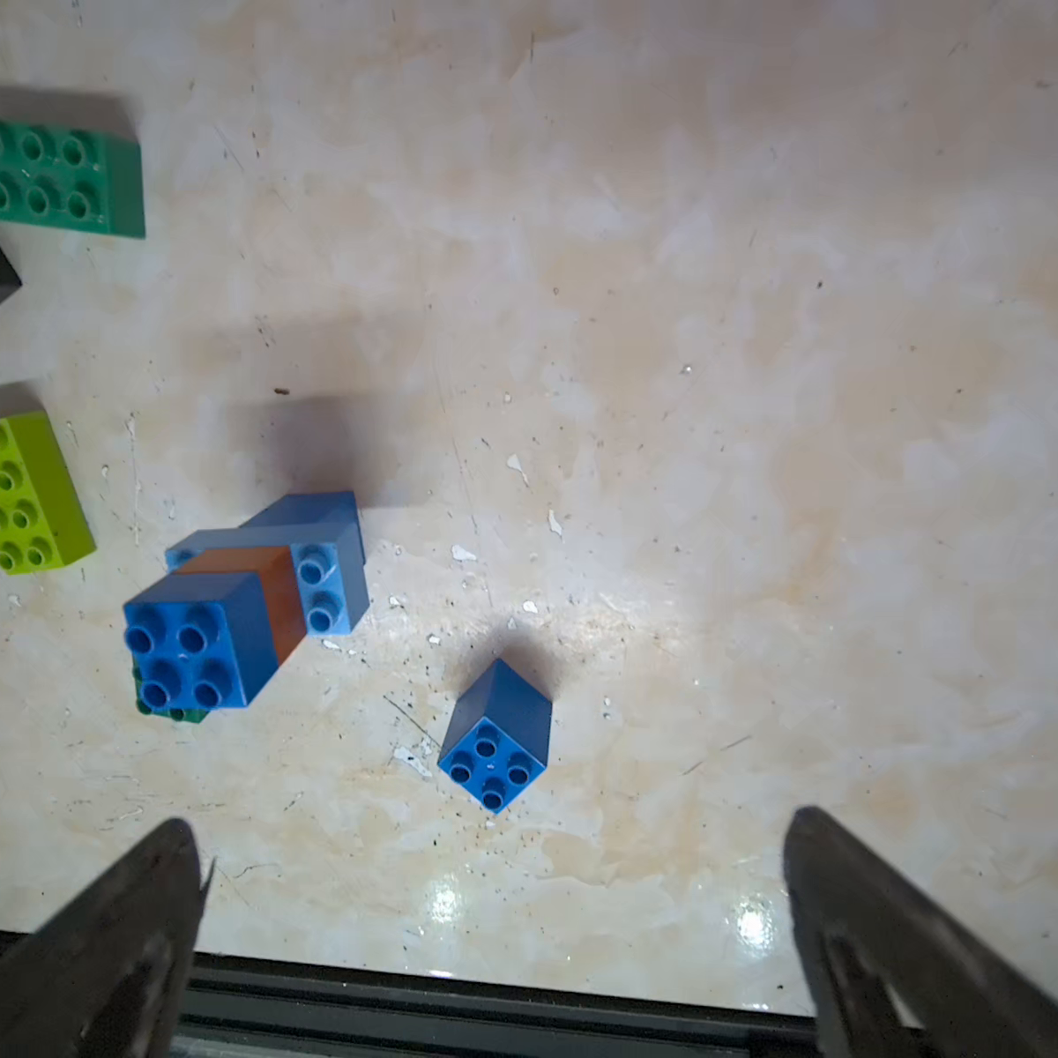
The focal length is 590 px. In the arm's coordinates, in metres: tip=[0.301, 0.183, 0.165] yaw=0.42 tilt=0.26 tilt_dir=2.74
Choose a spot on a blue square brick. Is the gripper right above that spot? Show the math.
Blue square brick: at (200, 633)
Where the gripper would land: (561, 536)
Error right in the image ≈ -0.088 m
Error up in the image ≈ 0.002 m
Image right, in the arm's axes = (cos(yaw), sin(yaw)) = (cos(0.42), sin(0.42)) = (0.913, 0.408)
Image up, in the arm's axes = (-sin(yaw), cos(yaw)) = (-0.408, 0.913)
Move = error right × image right + error up × image up = -0.088 × (0.913, 0.408) + 0.002 × (-0.408, 0.913) = (-0.081, -0.034) m
Goal = tip + move = (0.301, 0.183) + (-0.081, -0.034) = (0.220, 0.149) m
Length of the move = √((-0.081)² + (-0.034)²) = 0.088 m
Lined up (within 0.02 m)? 0.088 ≥ 0.02, so no
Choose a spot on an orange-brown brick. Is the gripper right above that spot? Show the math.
Orange-brown brick: at (235, 560)
Where the gripper would land: (561, 536)
Error right in the image ≈ -0.098 m
Error up in the image ≈ 0.009 m (measured in the arm's xy plane; from this camera angle, the point appears below the landing spot)
Image right, in the arm's axes = (cos(yaw), sin(yaw)) = (cos(0.42), sin(0.42)) = (0.913, 0.408)
Image up, in the arm's axes = (-sin(yaw), cos(yaw)) = (-0.408, 0.913)
Move = error right × image right + error up × image up = -0.098 × (0.913, 0.408) + 0.009 × (-0.408, 0.913) = (-0.093, -0.032) m
Goal = tip + move = (0.301, 0.183) + (-0.093, -0.032) = (0.208, 0.151) m
Length of the move = √((-0.093)² + (-0.032)²) = 0.098 m
Lined up (within 0.02 m)? 0.098 ≥ 0.02, so no
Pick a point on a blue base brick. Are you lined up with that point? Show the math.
Blue base brick: at (494, 758)
Where the gripper would land: (561, 536)
Error right in the image ≈ -0.021 m
Error up in the image ≈ -0.075 m
Image right, in the arm's axes = (cos(yaw), sin(yaw)) = (cos(0.42), sin(0.42)) = (0.913, 0.408)
Image up, in the arm's axes = (-sin(yaw), cos(yaw)) = (-0.408, 0.913)
Move = error right × image right + error up × image up = -0.021 × (0.913, 0.408) + (-0.075) × (-0.408, 0.913) = (0.011, -0.077) m
Goal = tip + move = (0.301, 0.183) + (0.011, -0.077) = (0.312, 0.106) m
Length of the move = √(0.011² + (-0.077)²) = 0.078 m
Lined up (within 0.02 m)? 0.078 ≥ 0.02, so no
